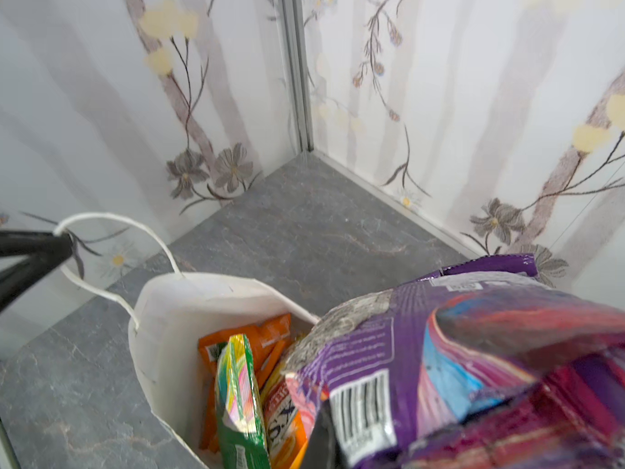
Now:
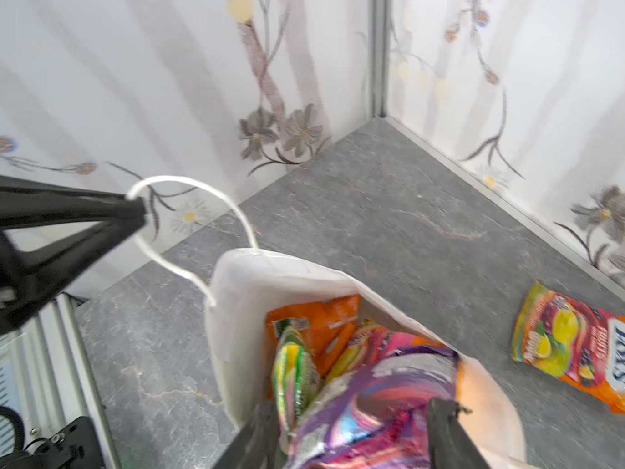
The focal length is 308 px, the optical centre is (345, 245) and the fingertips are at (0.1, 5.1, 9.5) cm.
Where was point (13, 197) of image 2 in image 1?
out of view
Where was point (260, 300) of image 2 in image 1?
[190, 325]
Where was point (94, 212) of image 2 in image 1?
[22, 248]
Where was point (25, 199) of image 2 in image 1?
out of view
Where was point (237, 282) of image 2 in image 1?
[164, 309]
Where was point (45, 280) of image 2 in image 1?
out of view
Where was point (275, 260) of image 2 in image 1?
[198, 282]
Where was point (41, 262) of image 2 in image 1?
out of view
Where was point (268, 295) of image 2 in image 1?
[198, 320]
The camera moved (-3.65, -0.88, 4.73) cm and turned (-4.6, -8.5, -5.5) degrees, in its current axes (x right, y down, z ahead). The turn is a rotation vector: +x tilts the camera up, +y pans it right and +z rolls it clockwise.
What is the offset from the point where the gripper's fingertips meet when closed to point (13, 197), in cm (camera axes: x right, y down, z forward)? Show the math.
Same point in image 1: out of view, so can't triangulate
Depth ≈ 14.0 cm
Right of the camera ≈ -15.1 cm
Down from the camera ≈ -2.0 cm
Offset = (right, down, depth) − fingertips = (-15.1, -2.0, 14.0) − (0.1, 5.1, 9.5) = (-15.2, -7.1, 4.5) cm
Between the fingers? no
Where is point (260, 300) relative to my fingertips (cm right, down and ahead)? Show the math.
Same point in image 1: (190, 325)
Lens distortion: small
Corrected for the turn = (190, 325) rotated by (4.6, 8.5, 5.5) degrees = (240, 283)
Shift in x = 240 − 260 = -20 px
Pixels from centre = 240 − 345 = -105 px
Depth = (focal length × move right − pixels from centre × move ahead) ÷ shift = (308 × (-3.65) − (-105) × 4.73) ÷ (-20) = (-1124.2 − (-496.65)) ÷ (-20) = -627.55 ÷ (-20) = 31.4 cm
Right of the camera ≈ -8.7 cm
Down from the camera ≈ 5.3 cm
Offset = (right, down, depth) − fingertips = (-8.7, 5.3, 31.4) − (0.1, 5.1, 9.5) = (-8.8, 0.2, 21.9) cm
Between the fingers? no
